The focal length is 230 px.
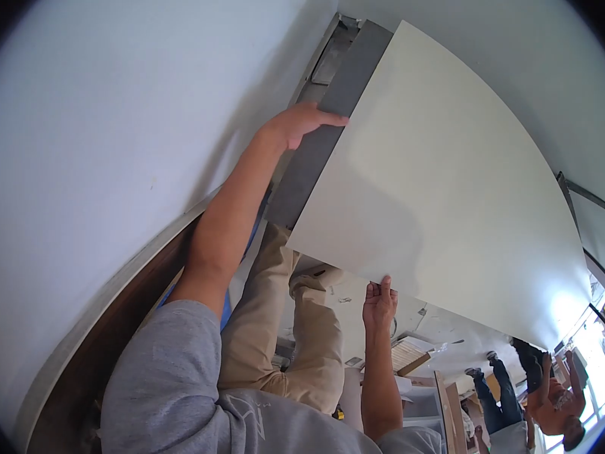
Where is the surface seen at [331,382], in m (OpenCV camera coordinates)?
(0.071, 0.376, 0.470)

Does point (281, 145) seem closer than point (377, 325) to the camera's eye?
Yes

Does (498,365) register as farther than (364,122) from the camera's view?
Yes

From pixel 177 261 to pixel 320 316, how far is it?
0.563 metres

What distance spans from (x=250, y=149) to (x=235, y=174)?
42mm

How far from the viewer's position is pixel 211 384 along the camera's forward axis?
158 millimetres

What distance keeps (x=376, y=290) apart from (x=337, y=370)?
0.236 meters

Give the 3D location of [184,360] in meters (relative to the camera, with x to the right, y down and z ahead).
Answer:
(-0.100, 0.111, 0.153)

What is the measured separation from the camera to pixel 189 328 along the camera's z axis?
7.19 inches

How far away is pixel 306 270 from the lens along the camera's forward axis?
39.51 inches

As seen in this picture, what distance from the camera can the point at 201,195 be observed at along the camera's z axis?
337 mm

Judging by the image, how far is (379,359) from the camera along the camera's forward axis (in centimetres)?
39.6

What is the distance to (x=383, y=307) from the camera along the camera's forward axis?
449 millimetres

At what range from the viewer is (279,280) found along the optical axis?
569mm

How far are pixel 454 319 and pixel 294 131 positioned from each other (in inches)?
58.56

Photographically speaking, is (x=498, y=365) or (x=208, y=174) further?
(x=498, y=365)

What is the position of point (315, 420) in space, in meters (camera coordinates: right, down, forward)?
(0.018, 0.253, 0.226)

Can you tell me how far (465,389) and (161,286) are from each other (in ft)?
8.933

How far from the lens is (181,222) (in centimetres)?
27.8

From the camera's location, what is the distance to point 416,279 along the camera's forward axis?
1.561 ft

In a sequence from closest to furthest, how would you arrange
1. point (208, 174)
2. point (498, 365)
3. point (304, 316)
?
point (208, 174), point (304, 316), point (498, 365)

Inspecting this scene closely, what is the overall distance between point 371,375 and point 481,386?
72.82 inches

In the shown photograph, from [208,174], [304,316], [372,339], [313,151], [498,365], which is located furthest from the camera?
[498,365]
